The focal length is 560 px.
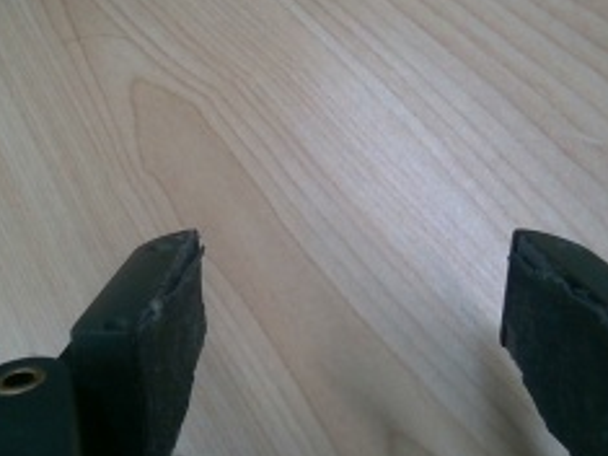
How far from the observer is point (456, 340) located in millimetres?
125

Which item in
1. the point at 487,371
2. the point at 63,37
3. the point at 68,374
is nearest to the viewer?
the point at 68,374

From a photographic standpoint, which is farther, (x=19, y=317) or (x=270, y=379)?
(x=19, y=317)

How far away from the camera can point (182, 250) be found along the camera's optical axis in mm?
93

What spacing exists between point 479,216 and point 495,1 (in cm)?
6.7

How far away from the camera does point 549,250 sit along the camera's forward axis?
0.281 feet

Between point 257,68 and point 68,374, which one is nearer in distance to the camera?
point 68,374

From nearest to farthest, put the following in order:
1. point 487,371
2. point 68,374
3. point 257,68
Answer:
point 68,374
point 487,371
point 257,68

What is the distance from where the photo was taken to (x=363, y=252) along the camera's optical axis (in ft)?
0.452

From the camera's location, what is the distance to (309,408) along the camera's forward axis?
126 mm

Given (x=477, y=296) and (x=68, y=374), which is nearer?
(x=68, y=374)

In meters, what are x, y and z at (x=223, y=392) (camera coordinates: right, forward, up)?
(-0.019, 0.131, -0.039)

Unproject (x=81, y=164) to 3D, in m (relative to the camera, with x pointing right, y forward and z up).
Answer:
(-0.066, 0.168, 0.019)

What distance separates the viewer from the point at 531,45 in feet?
0.494

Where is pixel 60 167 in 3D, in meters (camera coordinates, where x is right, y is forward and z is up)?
(-0.073, 0.170, 0.018)

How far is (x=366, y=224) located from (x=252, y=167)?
0.036m

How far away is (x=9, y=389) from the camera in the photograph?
0.066m

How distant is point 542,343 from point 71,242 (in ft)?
0.415

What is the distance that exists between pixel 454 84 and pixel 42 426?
129 mm

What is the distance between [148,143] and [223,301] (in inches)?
2.21

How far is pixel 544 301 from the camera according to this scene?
0.267 feet

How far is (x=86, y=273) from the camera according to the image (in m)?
0.153

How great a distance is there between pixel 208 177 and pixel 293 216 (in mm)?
28
